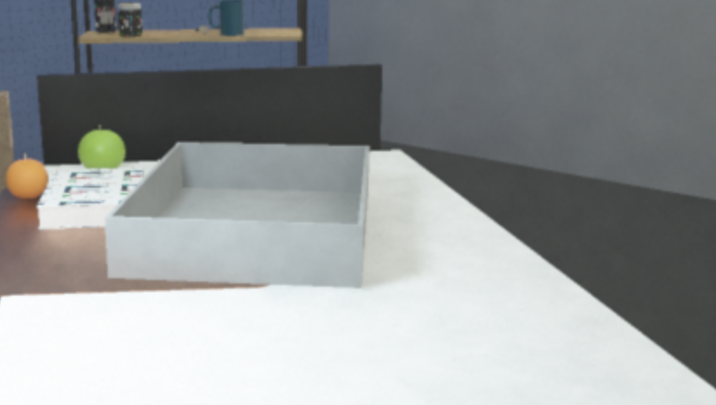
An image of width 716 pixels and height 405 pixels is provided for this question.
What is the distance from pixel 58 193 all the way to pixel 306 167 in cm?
38.1

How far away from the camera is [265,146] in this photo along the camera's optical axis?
56.20 inches

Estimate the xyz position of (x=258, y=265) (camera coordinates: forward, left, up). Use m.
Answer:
(1.062, 0.116, -0.072)

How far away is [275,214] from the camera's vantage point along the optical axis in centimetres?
132.2

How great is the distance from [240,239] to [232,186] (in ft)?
1.326

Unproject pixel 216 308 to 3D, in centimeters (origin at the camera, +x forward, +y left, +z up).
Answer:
(100.0, 15.5, -11.6)

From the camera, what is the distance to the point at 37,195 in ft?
4.517

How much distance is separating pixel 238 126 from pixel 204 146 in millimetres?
403

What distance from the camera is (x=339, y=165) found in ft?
4.701

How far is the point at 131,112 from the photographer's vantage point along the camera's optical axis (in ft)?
5.790

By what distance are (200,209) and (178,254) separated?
281 millimetres

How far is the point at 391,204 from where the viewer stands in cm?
140.2

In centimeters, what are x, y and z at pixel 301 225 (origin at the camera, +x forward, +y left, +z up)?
(104.7, 6.5, -2.6)

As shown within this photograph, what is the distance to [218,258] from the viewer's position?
1.062 metres

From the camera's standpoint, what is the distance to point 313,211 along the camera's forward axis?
1.343 meters

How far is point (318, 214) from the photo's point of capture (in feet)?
4.353
